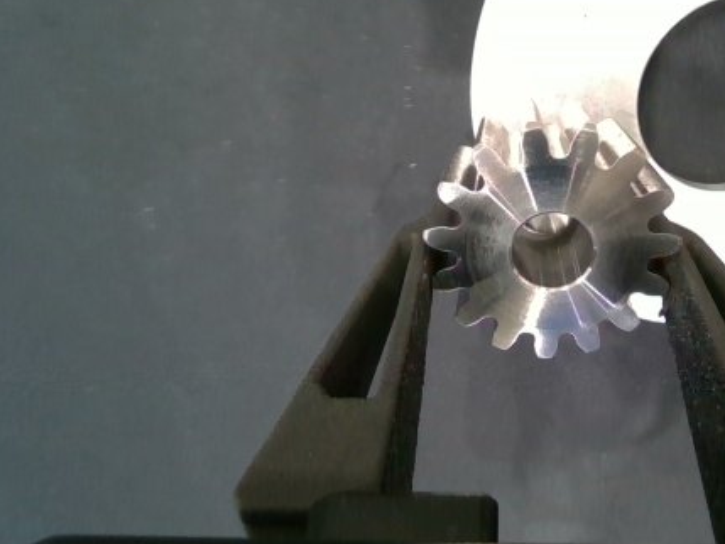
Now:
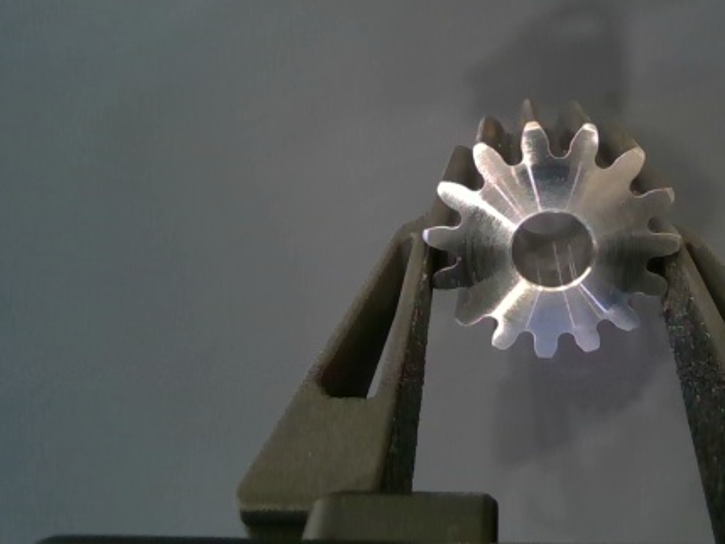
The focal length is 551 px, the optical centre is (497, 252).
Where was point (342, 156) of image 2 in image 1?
[37, 345]
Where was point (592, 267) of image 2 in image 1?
moved
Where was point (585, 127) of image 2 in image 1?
moved
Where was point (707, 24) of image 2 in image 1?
[408, 141]
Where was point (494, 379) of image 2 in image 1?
hidden
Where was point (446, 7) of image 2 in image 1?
[85, 170]
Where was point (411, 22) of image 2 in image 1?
[51, 193]
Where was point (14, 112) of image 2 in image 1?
out of view
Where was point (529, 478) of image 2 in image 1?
out of view
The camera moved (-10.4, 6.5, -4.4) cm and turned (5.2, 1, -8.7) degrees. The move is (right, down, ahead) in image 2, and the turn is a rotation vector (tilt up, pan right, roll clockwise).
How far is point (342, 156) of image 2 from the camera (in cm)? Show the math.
In image 1: (37, 345)
Lens distortion: small
With the camera's turn undone = (37, 345) rotated by (-5.2, -1, 8.7) degrees = (1, 325)
Parallax in x = 1 - 342 = -341 px
Pixels from centre = 1 - 497 = -496 px
Depth = (focal length × move right - pixels from centre × move ahead) / parallax = (551 × (-10.4) - (-496) × (-4.4)) / (-341) = (-5730.4 - 2182.4) / (-341) = -7912.8 / (-341) = 23.2 cm
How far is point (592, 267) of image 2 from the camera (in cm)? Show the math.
In image 1: it moved, so can't triangulate
Depth ≈ 10.8 cm
